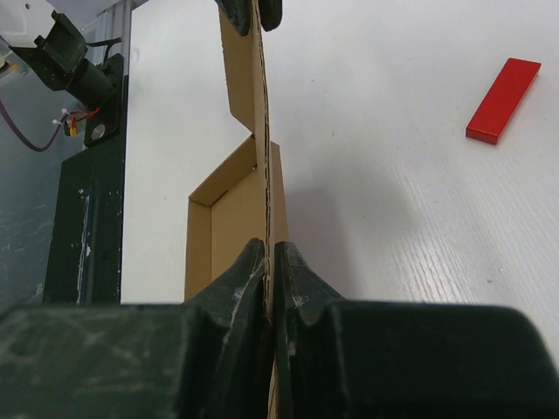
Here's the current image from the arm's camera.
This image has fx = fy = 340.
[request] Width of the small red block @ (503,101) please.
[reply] Best guess: 0.030m.
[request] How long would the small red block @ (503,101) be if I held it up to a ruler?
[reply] About 0.089m, I think.
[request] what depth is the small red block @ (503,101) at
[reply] Maybe 0.311m.
